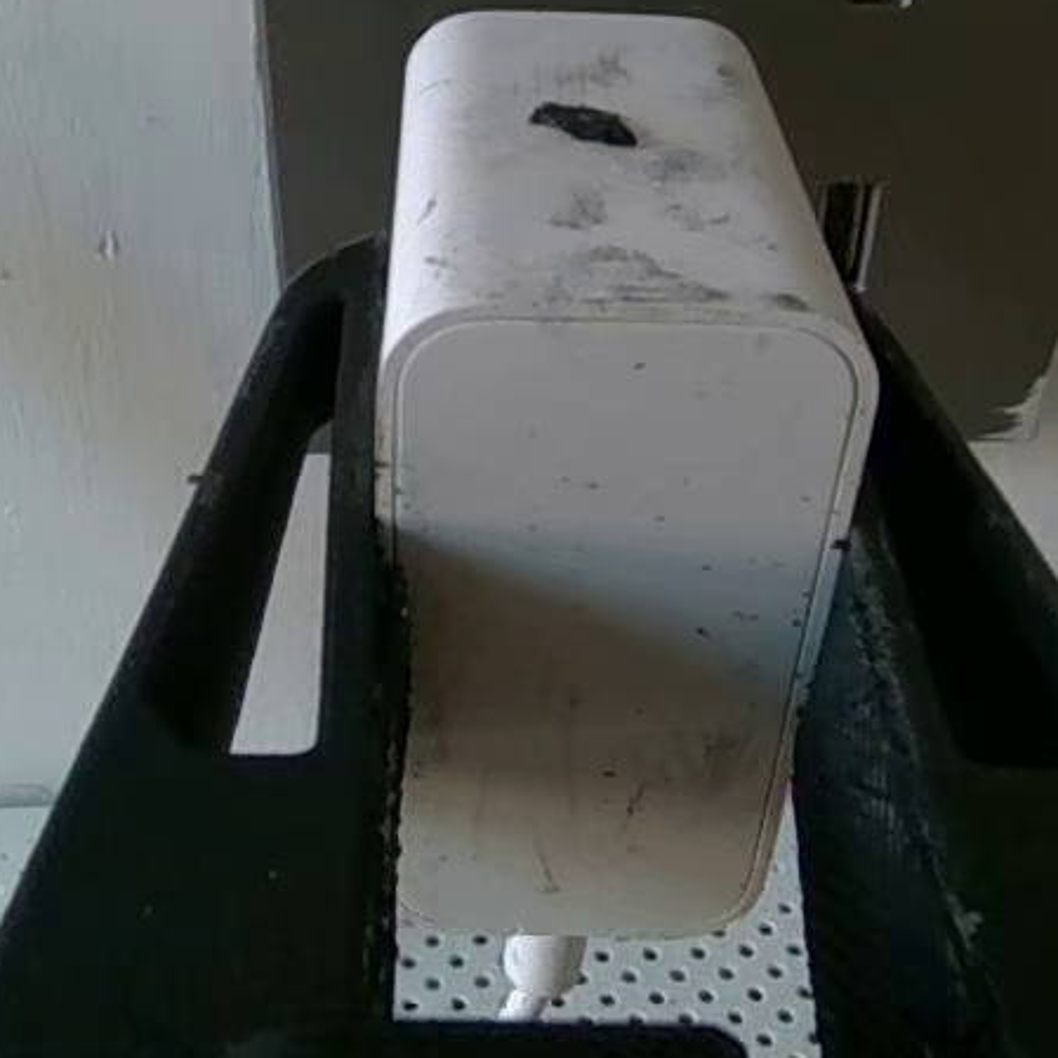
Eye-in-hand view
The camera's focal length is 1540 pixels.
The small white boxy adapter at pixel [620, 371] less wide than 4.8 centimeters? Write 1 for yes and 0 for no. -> 1
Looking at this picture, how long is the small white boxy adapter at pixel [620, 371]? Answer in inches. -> about 2.8 inches
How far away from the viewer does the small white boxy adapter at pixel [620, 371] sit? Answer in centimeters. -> about 9.3 centimeters
